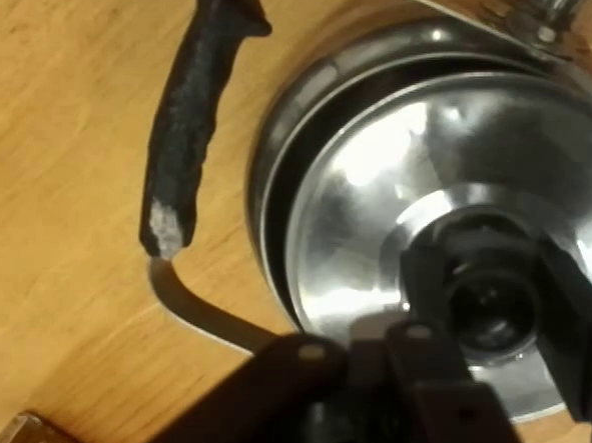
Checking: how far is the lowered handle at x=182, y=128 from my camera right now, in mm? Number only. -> 197
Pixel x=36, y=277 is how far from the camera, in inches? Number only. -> 11.5
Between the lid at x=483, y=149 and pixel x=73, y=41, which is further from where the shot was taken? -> pixel x=73, y=41
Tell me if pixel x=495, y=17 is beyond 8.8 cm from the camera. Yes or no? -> Yes
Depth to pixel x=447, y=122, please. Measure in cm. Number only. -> 16.0
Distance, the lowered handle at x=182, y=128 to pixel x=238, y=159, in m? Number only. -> 0.065
